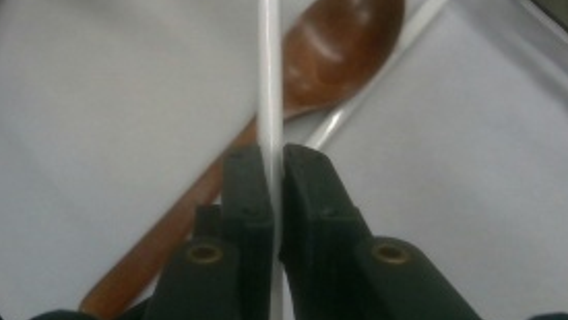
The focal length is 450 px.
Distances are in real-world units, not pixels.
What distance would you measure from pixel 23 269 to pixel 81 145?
0.185 feet

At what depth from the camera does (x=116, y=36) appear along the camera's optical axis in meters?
0.194

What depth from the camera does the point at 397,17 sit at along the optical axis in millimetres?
182

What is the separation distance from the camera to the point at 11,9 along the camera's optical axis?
7.58 inches

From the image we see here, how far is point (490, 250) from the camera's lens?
18.8 cm

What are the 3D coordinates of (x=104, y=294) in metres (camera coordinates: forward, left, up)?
(0.169, 0.070, -0.053)

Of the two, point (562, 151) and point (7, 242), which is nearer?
point (7, 242)

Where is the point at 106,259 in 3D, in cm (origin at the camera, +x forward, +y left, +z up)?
(17.8, 7.3, -4.1)

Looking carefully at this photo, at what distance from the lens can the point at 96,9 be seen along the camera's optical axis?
0.640 feet

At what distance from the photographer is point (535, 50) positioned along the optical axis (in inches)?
8.00

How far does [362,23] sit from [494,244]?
10.2 centimetres

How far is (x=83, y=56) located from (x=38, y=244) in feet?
0.276

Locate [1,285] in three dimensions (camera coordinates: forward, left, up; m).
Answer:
(0.173, 0.117, -0.052)

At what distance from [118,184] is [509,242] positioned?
0.523 feet

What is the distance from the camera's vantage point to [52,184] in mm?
181

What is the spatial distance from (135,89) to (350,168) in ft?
0.322

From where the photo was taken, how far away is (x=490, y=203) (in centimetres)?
19.2

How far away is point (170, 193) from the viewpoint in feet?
0.603

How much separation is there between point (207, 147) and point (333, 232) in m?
0.126
